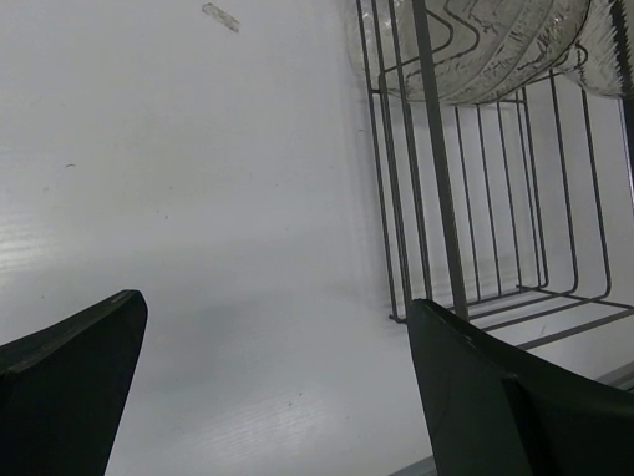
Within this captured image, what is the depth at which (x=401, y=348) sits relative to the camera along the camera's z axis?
16.93 inches

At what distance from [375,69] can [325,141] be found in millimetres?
89

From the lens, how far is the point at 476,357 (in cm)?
9.6

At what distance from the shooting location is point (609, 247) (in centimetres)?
61.7

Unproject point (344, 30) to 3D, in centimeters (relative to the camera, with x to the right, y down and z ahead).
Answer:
(2.3, -17.8, 42.5)

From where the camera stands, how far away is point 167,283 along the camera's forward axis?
32.7 centimetres

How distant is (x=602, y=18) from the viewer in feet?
1.515

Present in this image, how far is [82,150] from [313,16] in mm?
220

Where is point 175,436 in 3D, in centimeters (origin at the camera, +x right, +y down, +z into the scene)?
(-9.6, 13.4, 32.0)

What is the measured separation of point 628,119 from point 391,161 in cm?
22.2

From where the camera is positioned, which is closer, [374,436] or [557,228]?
[374,436]

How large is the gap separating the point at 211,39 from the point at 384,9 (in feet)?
0.568

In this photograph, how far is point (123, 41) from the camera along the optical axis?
324 millimetres

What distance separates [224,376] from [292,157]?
0.174 m

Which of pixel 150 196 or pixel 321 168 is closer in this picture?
pixel 150 196

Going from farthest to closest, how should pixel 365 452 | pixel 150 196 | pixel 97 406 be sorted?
1. pixel 365 452
2. pixel 150 196
3. pixel 97 406

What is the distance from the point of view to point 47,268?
28.8 cm

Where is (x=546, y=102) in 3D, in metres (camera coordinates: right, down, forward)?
(0.261, -0.154, 0.572)

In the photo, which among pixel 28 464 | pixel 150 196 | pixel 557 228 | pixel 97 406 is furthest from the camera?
pixel 557 228

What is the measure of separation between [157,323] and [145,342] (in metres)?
0.014

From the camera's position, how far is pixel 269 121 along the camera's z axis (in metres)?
0.379

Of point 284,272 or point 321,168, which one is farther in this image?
point 321,168

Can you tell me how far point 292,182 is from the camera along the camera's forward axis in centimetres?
38.5
